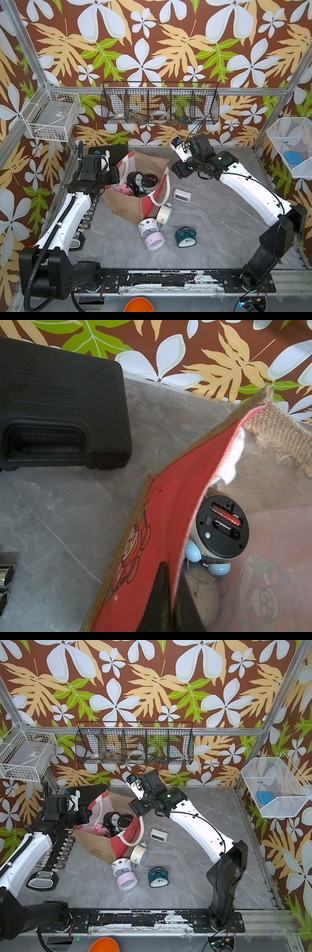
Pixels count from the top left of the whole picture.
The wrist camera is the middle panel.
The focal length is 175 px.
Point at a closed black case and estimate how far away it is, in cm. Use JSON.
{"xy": [29, 401], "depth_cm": 24.2}
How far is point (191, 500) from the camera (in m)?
0.091
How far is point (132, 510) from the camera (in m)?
0.310
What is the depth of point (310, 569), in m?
0.199
